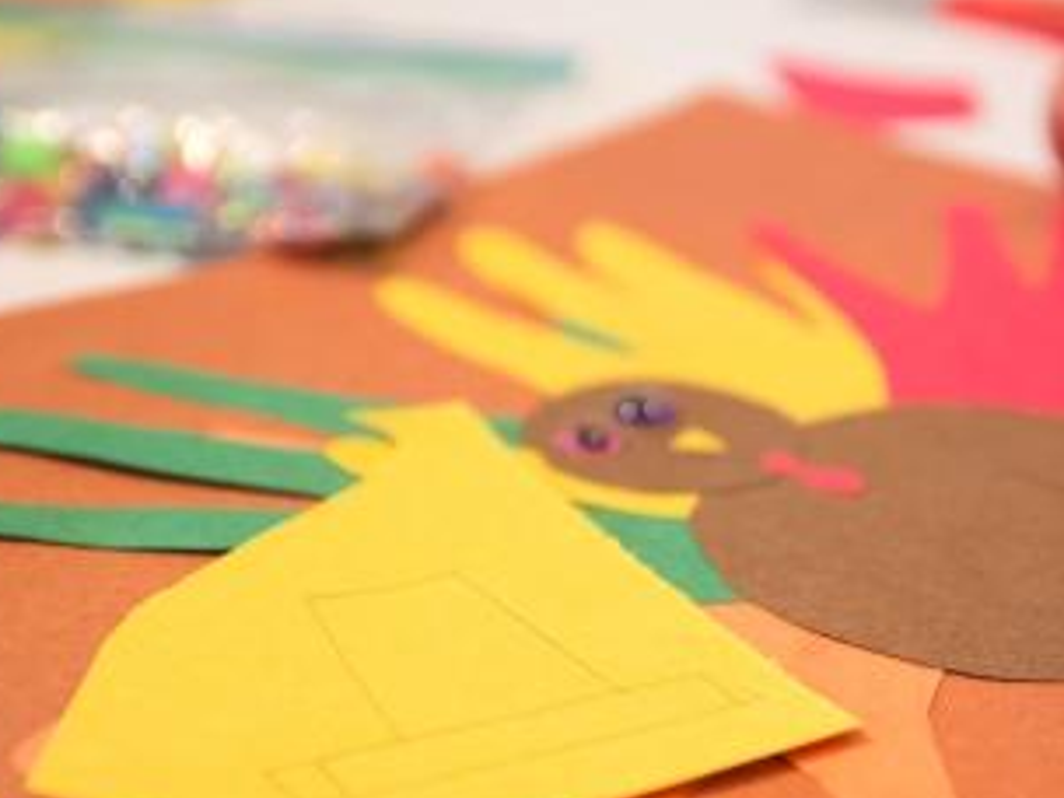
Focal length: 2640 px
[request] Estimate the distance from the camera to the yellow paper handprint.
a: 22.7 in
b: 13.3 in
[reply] a
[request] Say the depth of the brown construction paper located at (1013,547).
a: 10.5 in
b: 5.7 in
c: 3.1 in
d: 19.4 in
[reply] d
